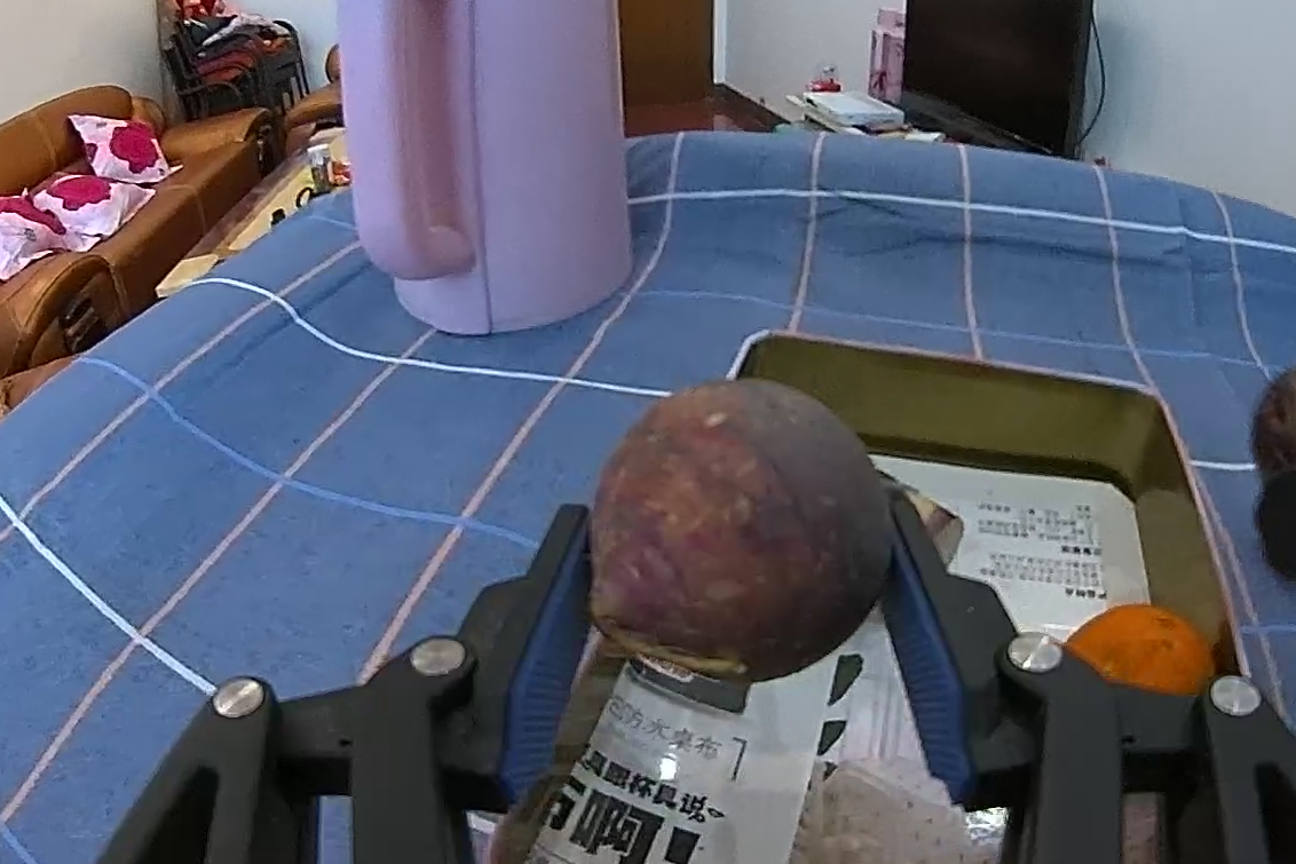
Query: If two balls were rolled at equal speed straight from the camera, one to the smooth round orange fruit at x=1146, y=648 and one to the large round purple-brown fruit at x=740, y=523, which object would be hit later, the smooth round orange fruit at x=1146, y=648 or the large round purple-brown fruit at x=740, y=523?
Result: the smooth round orange fruit
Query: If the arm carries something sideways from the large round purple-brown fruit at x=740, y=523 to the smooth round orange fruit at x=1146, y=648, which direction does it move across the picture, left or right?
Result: right
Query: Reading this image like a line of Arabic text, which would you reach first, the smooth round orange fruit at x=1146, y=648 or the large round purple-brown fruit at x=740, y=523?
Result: the smooth round orange fruit
